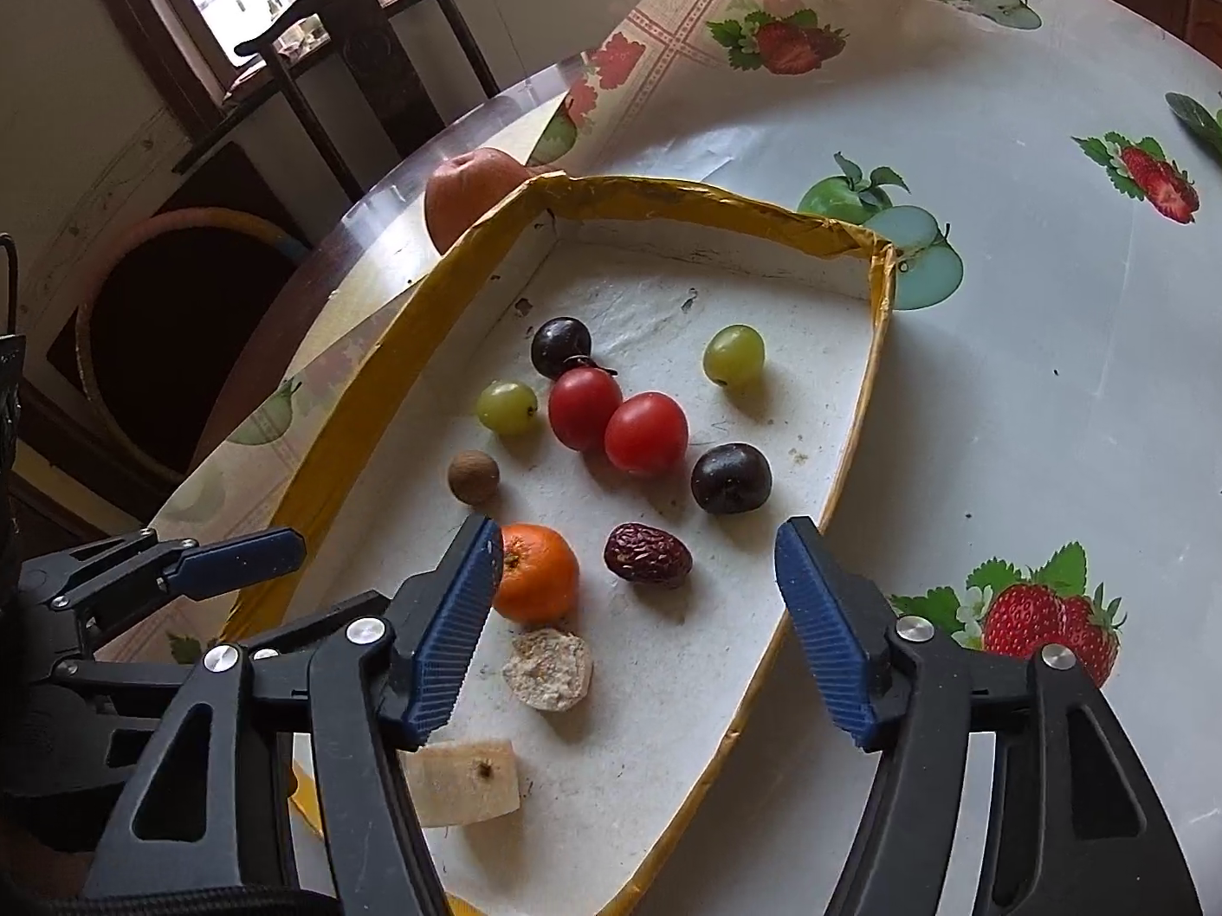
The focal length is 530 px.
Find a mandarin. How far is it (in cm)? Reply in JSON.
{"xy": [534, 570], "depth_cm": 16.2}
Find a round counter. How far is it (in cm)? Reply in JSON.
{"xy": [1055, 354], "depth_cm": 17.4}
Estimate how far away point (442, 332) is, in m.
0.238
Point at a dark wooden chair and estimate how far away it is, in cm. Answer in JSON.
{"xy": [361, 23], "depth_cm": 75.5}
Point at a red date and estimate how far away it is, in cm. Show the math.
Position in the image: (647, 553)
Edge pixels: (605, 544), (691, 569)
Size in pixels = √((691 − 605)² + (569 − 544)²) = 90 px
Actual size ≈ 3.0 cm
Depth = focal length × actual size / size in pixels = 530 × 3.0 / 90 = 17.7 cm
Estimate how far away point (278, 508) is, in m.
0.180
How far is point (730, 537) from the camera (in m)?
0.179
